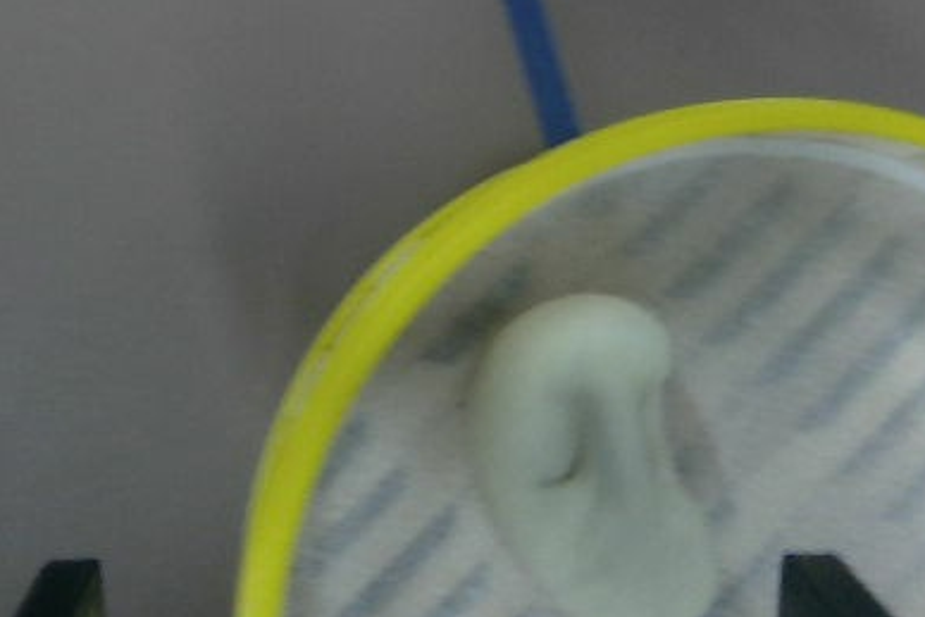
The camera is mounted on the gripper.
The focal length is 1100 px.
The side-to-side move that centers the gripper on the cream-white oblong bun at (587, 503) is 0.041m right.
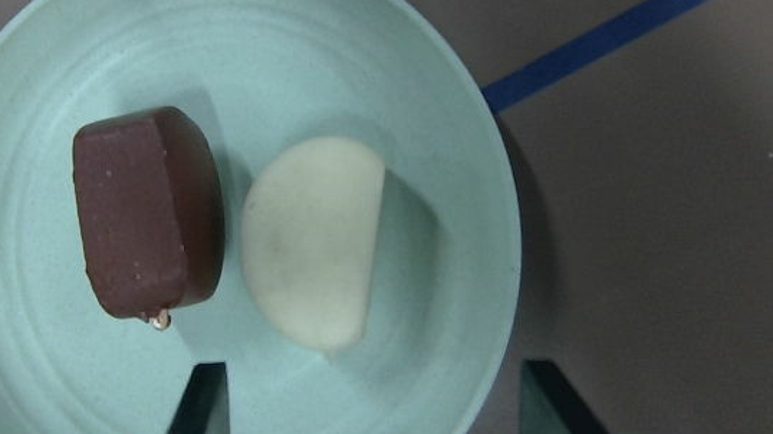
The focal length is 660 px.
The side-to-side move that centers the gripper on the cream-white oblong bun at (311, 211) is 0.015m left.
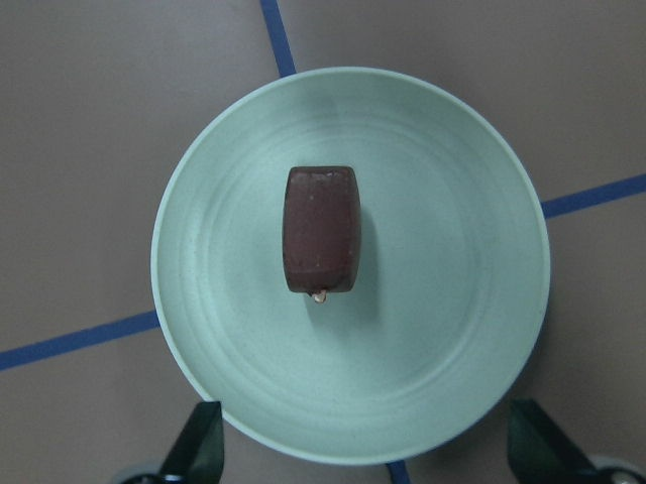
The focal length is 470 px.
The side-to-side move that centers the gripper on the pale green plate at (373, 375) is 0.013m right.
